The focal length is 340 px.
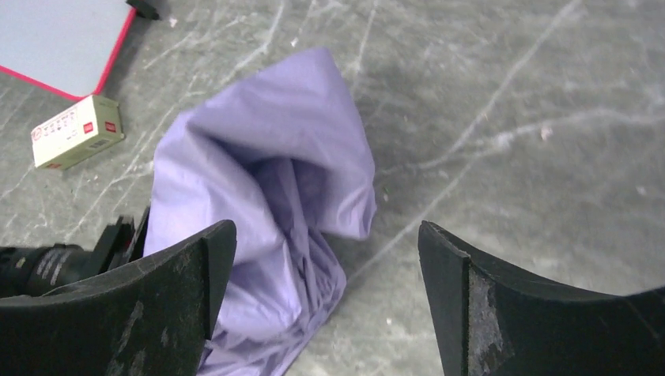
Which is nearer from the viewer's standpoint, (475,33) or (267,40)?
(475,33)

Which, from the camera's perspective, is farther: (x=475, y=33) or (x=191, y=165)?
(x=475, y=33)

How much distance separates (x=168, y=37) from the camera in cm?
43.2

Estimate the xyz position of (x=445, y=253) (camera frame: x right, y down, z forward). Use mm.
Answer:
(36, 21, 109)

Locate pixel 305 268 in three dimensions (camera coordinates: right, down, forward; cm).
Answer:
(-2.0, 6.0, 25.5)

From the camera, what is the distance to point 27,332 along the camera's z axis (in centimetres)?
5.2

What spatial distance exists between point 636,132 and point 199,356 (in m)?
0.322

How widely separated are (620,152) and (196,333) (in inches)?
12.15

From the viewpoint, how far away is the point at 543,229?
0.266 meters

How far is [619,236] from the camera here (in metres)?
0.248

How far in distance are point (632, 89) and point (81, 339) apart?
0.352 m

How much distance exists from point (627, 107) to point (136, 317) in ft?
1.105

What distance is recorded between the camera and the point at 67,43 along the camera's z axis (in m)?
0.410

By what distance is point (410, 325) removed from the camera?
0.291m

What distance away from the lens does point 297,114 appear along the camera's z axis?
0.716ft

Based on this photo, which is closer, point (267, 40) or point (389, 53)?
point (389, 53)

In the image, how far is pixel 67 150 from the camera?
16.60 inches
